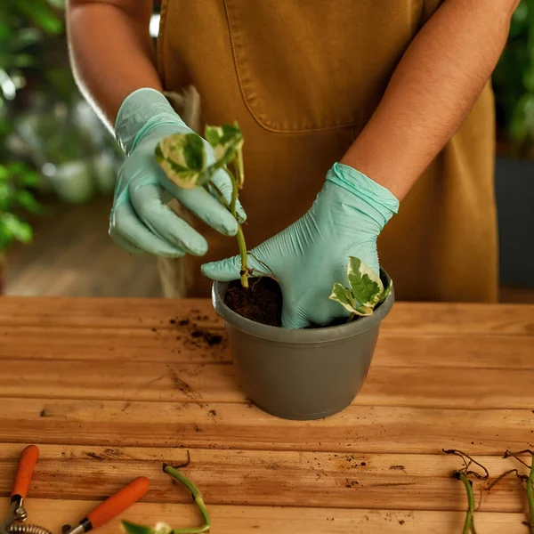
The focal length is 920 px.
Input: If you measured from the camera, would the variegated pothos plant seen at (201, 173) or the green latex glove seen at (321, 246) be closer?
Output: The variegated pothos plant
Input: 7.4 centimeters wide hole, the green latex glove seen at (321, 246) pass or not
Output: No
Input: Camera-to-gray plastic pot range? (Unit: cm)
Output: 80.7 centimeters
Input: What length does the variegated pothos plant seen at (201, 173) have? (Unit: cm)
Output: 12.6 centimeters
